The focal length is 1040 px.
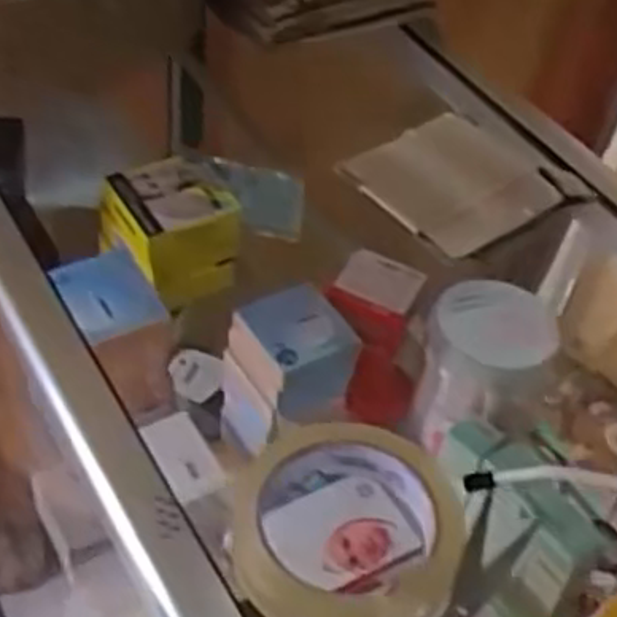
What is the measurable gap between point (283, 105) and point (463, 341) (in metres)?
0.365

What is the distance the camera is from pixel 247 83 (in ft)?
3.229

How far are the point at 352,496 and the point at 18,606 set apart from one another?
89.5 cm

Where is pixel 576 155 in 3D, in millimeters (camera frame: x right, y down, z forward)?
(169, -97, 663)

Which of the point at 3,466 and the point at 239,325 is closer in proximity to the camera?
the point at 239,325

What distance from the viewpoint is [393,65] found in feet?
2.714

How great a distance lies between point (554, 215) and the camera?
62.0 centimetres

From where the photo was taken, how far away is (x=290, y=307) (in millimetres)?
703

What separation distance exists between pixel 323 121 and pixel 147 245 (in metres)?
0.225

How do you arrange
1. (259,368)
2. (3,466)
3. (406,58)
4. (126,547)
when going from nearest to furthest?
(126,547) < (259,368) < (406,58) < (3,466)

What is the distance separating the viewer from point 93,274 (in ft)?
2.378

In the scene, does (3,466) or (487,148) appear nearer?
(487,148)

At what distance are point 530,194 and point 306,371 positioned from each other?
185 millimetres

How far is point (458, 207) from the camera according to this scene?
602mm

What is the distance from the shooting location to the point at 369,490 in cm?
72.6

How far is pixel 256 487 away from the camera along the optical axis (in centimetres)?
46.2

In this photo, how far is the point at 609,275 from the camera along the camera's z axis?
1667 millimetres

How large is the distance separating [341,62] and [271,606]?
0.544 metres

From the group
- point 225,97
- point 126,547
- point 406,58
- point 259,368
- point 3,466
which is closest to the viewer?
point 126,547

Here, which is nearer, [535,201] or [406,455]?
[406,455]

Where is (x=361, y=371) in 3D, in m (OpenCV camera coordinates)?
(0.038, 0.045, 0.757)

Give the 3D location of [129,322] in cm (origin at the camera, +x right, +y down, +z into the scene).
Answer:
(-12.1, 0.9, 70.4)

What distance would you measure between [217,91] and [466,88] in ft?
1.253
